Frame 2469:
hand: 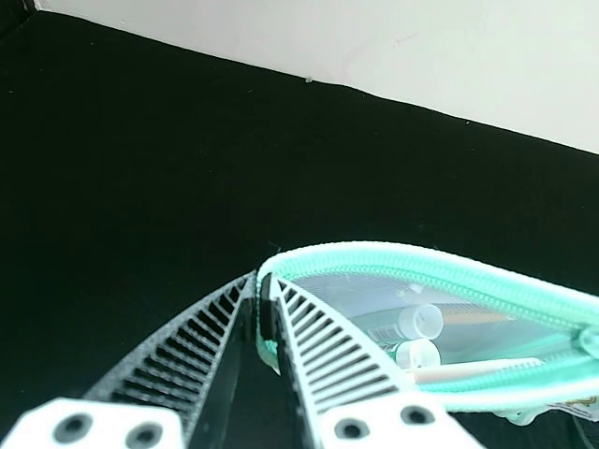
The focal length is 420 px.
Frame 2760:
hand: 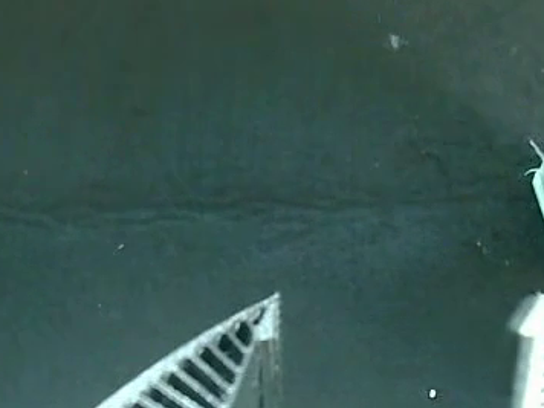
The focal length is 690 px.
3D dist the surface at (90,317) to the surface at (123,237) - 4.2 cm
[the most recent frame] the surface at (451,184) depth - 33.1 cm
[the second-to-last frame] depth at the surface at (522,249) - 36.9 cm
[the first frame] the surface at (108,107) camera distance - 40.0 cm
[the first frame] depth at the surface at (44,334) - 31.5 cm
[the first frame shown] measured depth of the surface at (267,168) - 38.6 cm
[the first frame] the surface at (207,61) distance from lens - 42.7 cm
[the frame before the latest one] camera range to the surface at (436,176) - 39.8 cm
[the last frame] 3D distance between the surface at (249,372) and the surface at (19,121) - 31.1 cm
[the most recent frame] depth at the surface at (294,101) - 36.7 cm
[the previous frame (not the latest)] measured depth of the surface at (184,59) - 42.6 cm
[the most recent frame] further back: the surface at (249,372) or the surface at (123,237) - The surface at (123,237)
